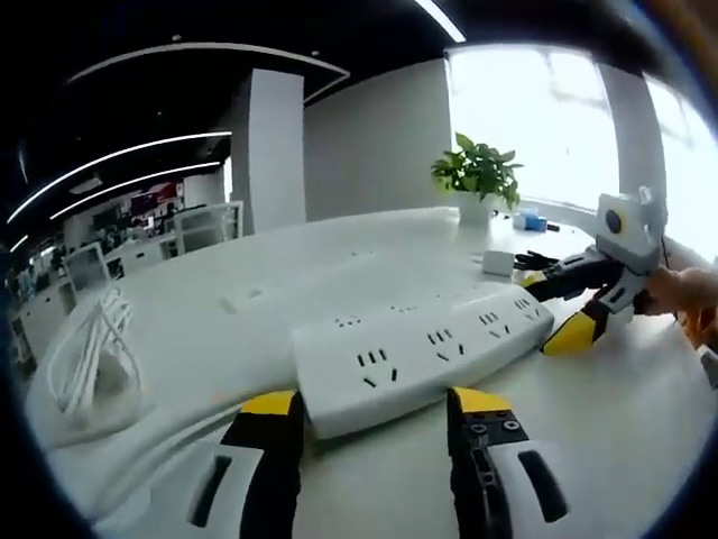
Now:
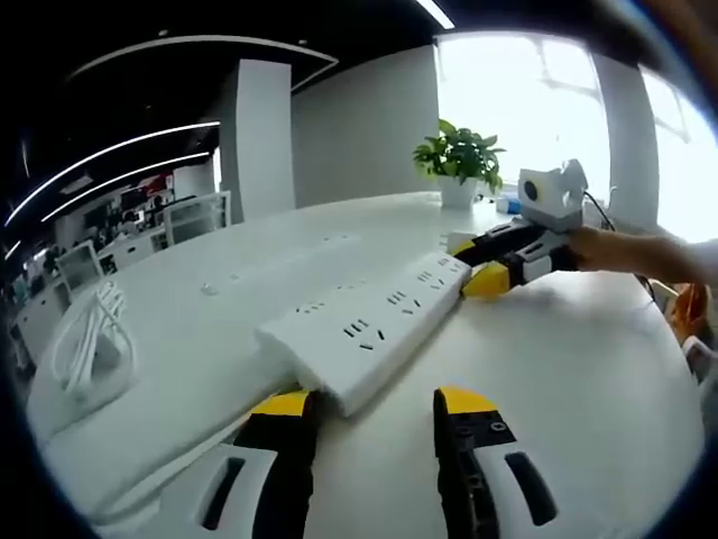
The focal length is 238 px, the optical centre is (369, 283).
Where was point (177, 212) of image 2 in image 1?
[188, 220]
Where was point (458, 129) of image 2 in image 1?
[476, 144]
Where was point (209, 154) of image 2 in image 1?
[220, 164]
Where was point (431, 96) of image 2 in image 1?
[443, 109]
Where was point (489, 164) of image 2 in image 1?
[507, 180]
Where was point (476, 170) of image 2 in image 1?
[494, 185]
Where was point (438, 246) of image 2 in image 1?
[470, 264]
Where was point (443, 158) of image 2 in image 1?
[461, 173]
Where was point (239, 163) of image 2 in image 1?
[251, 174]
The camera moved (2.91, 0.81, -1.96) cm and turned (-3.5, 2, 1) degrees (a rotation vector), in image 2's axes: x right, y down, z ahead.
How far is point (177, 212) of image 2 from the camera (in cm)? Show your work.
Match in image 1: (188, 220)
Lens distortion: too large to triangulate
Depth ~ 98.9 cm
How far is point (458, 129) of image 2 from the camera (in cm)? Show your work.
Match in image 1: (476, 144)
Lens distortion: too large to triangulate
Depth ~ 74.0 cm
